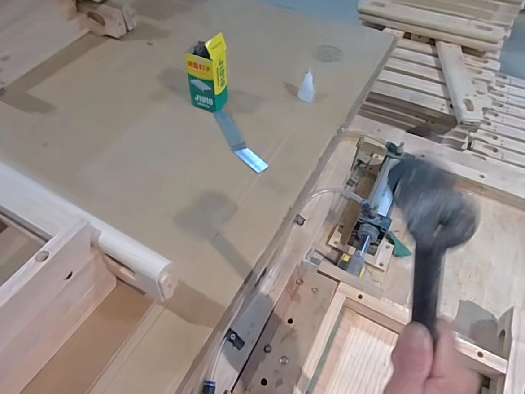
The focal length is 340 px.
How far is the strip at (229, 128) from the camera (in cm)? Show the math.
Endpoints: (219, 110), (240, 149)
Real size ≈ 8.9 cm
Size in pixels = √((240 − 219)² + (149 − 110)²) = 44 px
Distance from the camera = focal length × real size ÷ size in pixels = 340 × 8.9 ÷ 44 = 68.8 cm
